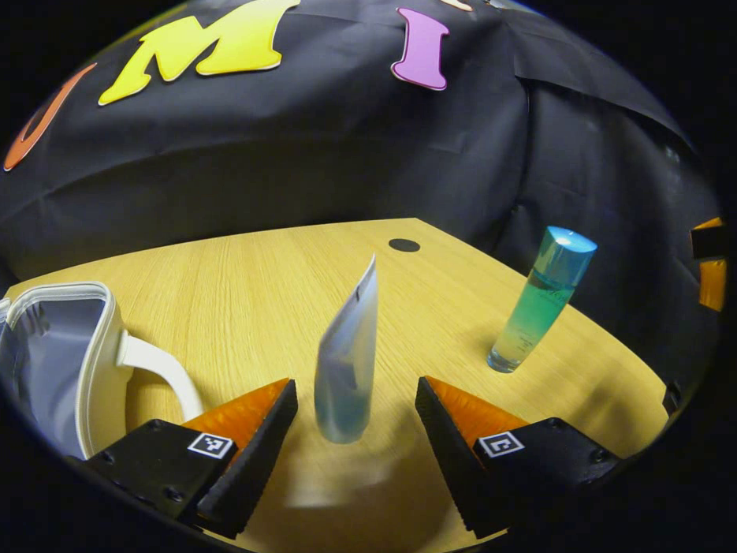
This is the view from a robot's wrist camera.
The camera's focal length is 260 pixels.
Question: Which one is closer to the lens, the blue-green bottle at x=540, y=300 or pixel x=453, y=390, in this image?
Answer: Pixel x=453, y=390.

Question: What distance separates pixel x=388, y=271 from the camera? Use centimetres.
Answer: Roughly 33.0 cm.

Question: Pixel x=216, y=230 — depth? Use centimetres.
Answer: Roughly 38.2 cm.

Question: Checking: how far is pixel x=228, y=391 from my camera right now? Use centimetres.
Answer: Roughly 14.6 cm.

Question: Can you tell me which is farther away, pixel x=159, y=214 or pixel x=392, y=373?
Answer: Pixel x=159, y=214.

Question: Range to pixel x=184, y=128? Use centimetres.
Answer: Roughly 24.9 cm.

